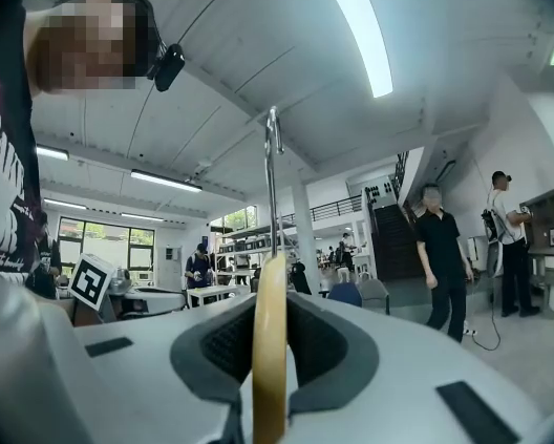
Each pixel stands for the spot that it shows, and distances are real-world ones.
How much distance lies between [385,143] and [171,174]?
12.083 ft

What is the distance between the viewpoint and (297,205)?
9.660 ft

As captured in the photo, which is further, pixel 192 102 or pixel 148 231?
pixel 148 231

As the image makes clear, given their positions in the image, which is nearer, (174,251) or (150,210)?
(150,210)

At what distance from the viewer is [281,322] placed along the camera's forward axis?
0.080 metres

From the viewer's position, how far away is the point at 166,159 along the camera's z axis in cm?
214.6

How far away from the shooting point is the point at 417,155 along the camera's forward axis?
228.8 centimetres

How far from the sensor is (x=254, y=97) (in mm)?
1392

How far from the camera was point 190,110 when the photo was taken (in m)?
1.419

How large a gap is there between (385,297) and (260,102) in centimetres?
269.1

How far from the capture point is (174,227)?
17.645 feet

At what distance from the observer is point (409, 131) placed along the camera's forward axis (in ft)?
6.021

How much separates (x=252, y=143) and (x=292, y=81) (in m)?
1.052

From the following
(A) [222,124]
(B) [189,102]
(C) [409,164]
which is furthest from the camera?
(C) [409,164]

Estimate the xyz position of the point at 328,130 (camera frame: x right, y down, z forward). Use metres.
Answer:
(0.725, -1.271, 1.960)

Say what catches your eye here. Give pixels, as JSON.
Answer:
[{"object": "wooden hanger", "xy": [268, 360]}]

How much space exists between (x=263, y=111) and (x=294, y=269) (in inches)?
84.43

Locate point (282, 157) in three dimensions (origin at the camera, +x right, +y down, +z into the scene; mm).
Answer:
(97, -1079, 2549)
